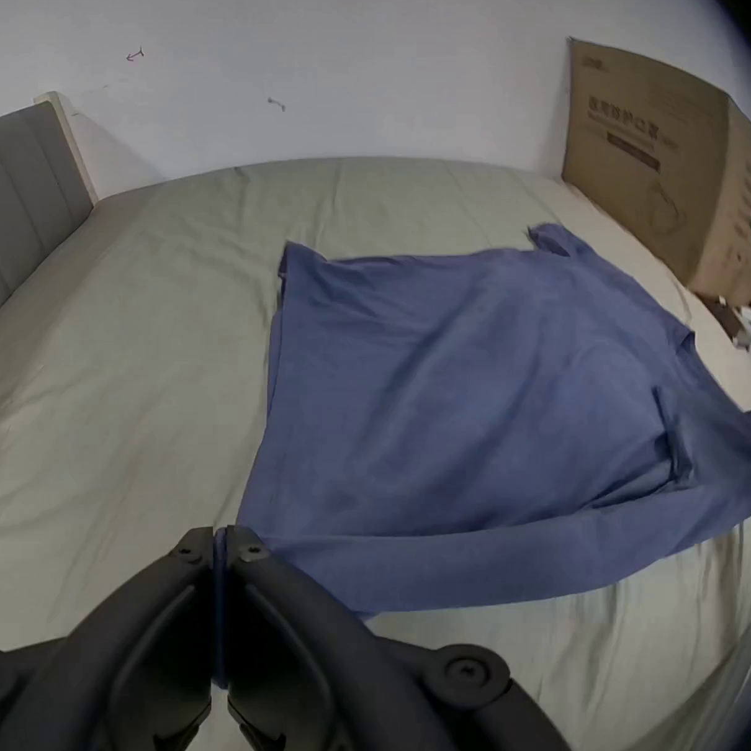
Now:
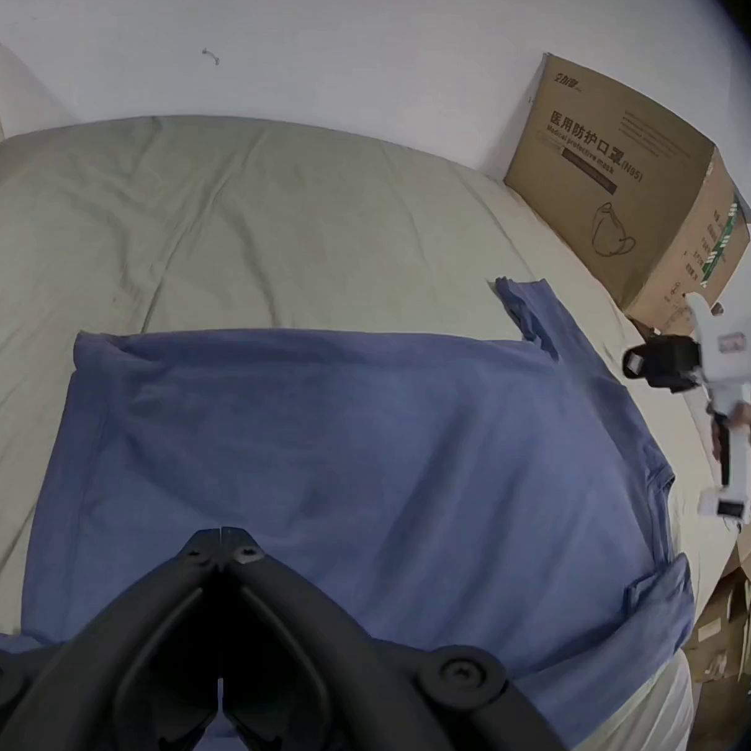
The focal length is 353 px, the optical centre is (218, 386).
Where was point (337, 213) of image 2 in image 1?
[424, 243]
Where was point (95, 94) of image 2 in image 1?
[178, 152]
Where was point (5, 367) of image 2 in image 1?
[180, 398]
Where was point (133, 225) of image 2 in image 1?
[258, 274]
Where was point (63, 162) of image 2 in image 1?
[170, 220]
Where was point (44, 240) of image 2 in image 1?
[181, 292]
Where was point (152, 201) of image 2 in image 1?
[266, 251]
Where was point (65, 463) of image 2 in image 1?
[250, 466]
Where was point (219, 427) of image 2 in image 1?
[368, 429]
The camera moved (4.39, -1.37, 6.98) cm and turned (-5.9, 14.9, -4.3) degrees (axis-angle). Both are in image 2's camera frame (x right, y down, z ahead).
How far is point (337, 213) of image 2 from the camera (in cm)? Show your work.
Same point in image 1: (424, 243)
Lens distortion: too large to triangulate
Estimated depth ≈ 40.2 cm
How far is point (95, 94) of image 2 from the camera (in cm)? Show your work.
Same point in image 1: (178, 152)
Lens distortion: too large to triangulate
Estimated depth ≈ 65.9 cm
